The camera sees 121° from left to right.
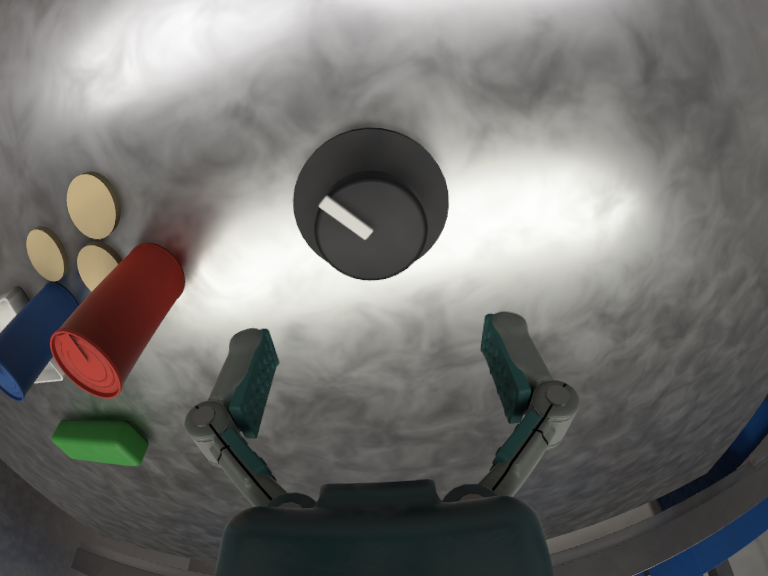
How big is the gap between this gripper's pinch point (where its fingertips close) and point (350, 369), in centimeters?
23.7

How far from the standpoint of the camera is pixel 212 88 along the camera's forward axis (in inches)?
7.96

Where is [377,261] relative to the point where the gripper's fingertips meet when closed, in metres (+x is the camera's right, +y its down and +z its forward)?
(-0.002, -0.033, 0.102)

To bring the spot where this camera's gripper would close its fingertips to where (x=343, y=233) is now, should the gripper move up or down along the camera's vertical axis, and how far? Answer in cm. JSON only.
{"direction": "up", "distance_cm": 4.8}

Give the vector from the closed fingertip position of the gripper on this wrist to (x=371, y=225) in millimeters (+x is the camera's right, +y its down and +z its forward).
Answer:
(-5, -53, 89)

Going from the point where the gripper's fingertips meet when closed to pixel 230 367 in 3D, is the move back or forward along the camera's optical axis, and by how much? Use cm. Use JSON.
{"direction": "back", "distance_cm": 2.0}

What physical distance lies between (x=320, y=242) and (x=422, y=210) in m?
0.063

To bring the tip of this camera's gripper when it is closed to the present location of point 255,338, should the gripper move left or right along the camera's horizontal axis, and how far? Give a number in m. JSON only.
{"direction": "left", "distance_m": 0.038}

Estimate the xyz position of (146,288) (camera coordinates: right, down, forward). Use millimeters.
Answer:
(-175, 0, 229)

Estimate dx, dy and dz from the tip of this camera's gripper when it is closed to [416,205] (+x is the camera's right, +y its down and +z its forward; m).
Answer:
(0.021, -0.063, 0.083)

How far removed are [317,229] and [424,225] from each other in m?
0.063

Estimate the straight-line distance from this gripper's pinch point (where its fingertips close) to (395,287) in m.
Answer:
0.178

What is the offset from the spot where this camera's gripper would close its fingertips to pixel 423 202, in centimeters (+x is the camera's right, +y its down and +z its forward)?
(3.0, -7.6, 12.9)

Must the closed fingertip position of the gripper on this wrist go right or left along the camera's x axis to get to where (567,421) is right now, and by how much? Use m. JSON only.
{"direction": "right", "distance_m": 0.048}

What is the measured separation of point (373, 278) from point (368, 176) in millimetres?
65

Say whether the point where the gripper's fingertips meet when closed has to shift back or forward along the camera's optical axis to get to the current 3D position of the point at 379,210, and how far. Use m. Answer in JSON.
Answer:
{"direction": "forward", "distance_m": 0.084}

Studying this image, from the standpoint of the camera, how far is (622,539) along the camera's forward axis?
0.815 meters

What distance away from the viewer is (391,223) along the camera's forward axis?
0.681 feet

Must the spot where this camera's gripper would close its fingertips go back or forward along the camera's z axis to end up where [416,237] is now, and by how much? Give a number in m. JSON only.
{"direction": "forward", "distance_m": 0.094}

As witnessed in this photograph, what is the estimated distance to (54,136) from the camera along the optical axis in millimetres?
200
